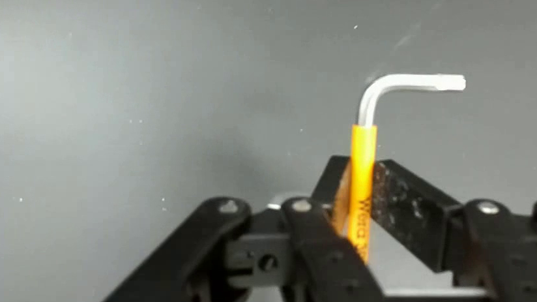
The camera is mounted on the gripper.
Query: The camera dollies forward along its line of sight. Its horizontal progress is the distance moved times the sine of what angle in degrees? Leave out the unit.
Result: 10
